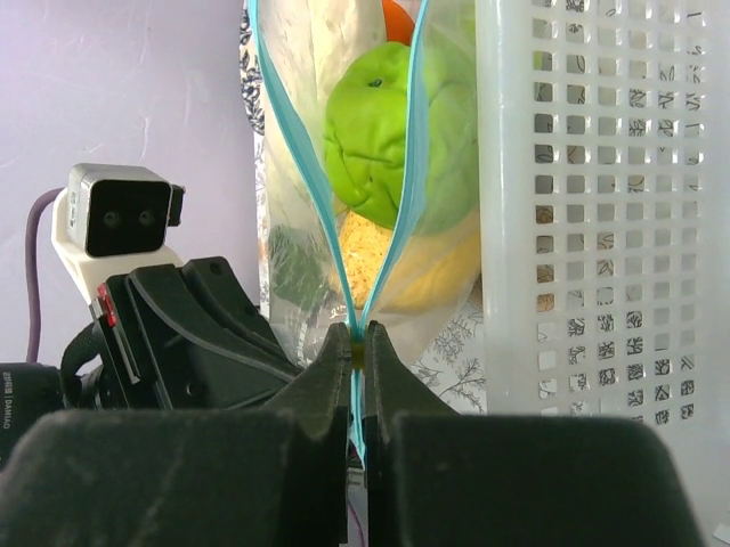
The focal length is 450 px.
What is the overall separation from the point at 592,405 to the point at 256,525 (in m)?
0.169

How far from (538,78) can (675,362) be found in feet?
0.409

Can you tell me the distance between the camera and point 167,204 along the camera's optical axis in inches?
9.23

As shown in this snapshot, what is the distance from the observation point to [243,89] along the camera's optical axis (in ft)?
2.012

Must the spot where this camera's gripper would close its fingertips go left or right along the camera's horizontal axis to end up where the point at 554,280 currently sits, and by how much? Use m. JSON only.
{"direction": "right", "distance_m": 0.069}

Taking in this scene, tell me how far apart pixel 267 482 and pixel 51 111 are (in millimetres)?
703

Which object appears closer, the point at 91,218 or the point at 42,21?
the point at 91,218

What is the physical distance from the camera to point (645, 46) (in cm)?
16.4

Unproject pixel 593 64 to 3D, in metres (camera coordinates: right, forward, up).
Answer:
(0.081, 0.157, 0.076)

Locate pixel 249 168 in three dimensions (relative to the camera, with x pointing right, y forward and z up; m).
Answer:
(-0.183, 0.706, 0.175)

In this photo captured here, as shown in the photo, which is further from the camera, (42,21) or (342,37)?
(42,21)

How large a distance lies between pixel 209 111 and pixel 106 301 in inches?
21.29

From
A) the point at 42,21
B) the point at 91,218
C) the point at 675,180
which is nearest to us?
the point at 675,180

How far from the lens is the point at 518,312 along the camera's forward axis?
6.16 inches

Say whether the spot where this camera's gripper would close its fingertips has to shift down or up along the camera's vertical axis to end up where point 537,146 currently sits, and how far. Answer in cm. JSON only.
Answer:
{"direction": "up", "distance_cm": 6.5}

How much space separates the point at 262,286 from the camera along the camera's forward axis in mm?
693

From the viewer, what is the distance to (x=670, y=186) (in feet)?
0.564

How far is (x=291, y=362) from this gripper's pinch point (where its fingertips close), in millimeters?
56

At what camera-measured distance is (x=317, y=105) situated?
185 mm

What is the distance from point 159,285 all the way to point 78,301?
51.0 centimetres

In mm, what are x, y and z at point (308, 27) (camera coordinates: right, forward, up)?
(-23, 183, 103)

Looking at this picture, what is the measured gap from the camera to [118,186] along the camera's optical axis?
0.210 meters

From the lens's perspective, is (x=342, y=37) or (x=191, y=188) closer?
(x=342, y=37)

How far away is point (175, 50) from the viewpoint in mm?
629

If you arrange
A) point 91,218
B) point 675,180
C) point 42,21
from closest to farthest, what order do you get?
point 675,180 → point 91,218 → point 42,21

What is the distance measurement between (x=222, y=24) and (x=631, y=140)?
2.180ft

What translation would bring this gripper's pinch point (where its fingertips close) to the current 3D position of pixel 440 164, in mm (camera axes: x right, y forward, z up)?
(30, 19, 62)
